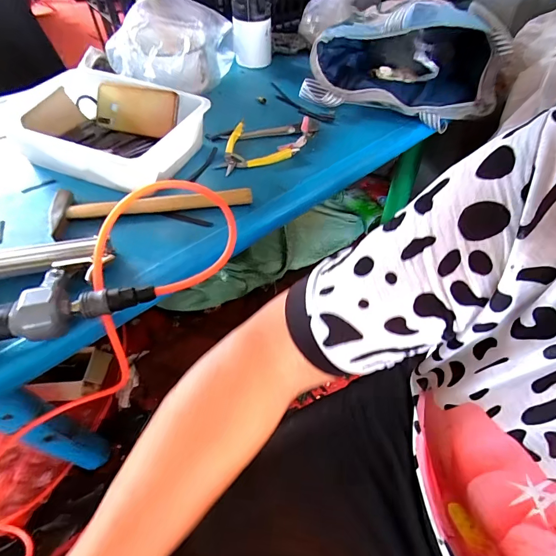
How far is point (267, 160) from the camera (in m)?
0.645
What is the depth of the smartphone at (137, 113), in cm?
63.7
